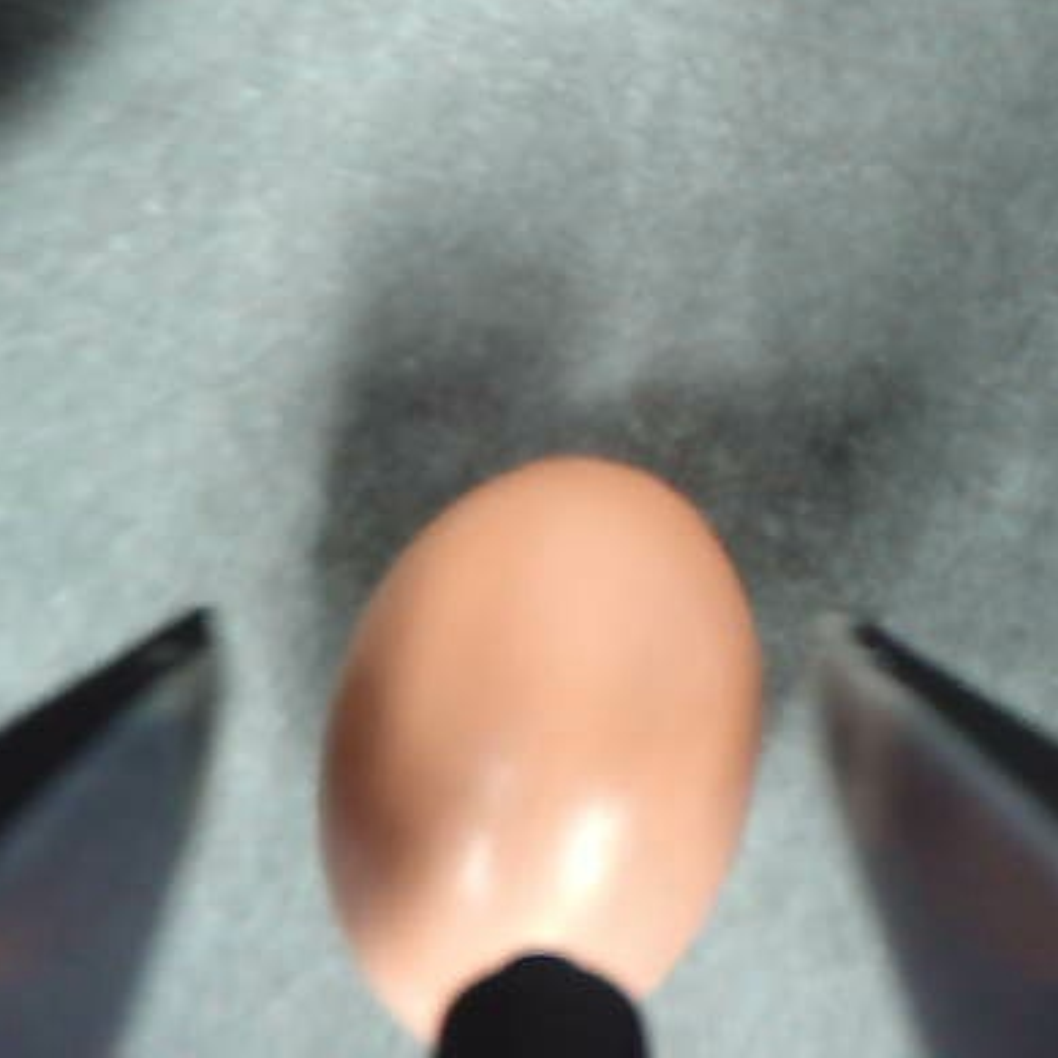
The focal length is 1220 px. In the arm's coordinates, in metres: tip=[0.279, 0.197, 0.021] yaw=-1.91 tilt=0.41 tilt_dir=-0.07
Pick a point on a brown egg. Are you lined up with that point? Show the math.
Brown egg: at (545, 730)
Going straight down, the gripper lands at: (520, 638)
Gap right in the picture ≈ 0.005 m
Gap up in the picture ≈ -0.005 m
Picture right, in the arm's axes = (cos(yaw), sin(yaw)) = (cos(-1.91), sin(-1.91)) = (-0.333, -0.943)
Picture up, in the arm's axes = (-sin(yaw), cos(yaw)) = (0.943, -0.333)
Move = gap right × picture right + gap up × picture up = 0.005 × (-0.333, -0.943) + (-0.005) × (0.943, -0.333) = (-0.006, -0.003) m
Goal = tip + move = (0.279, 0.197) + (-0.006, -0.003) = (0.273, 0.194) m
Length of the move = √((-0.006)² + (-0.003)²) = 0.007 m
Lined up (within 0.02 m)? 0.007 < 0.02, so yes
